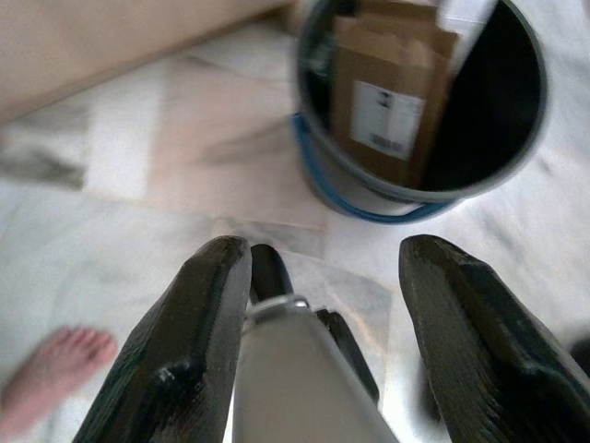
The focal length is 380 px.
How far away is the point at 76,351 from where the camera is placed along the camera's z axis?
22.60 inches

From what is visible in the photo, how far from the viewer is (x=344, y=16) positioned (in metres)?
0.451

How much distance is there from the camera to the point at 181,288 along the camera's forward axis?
70 millimetres

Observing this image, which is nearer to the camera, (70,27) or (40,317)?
(70,27)

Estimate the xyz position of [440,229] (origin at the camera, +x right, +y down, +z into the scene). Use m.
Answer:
(0.251, 0.015, 0.658)

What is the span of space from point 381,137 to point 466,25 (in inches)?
6.49

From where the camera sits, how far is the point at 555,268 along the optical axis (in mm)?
669

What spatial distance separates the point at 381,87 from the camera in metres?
0.469

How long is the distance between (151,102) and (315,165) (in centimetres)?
39.2

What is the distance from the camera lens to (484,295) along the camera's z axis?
0.219 ft

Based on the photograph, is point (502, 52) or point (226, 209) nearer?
point (502, 52)

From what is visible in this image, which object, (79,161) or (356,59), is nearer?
(356,59)

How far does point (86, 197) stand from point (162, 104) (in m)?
0.204

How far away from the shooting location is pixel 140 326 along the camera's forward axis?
0.065m

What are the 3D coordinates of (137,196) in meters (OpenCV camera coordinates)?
(-0.268, -0.042, 0.633)

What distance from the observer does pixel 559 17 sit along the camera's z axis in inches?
29.45

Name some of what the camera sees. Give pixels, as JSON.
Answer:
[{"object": "bin", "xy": [369, 197]}]

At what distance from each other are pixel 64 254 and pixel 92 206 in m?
0.089
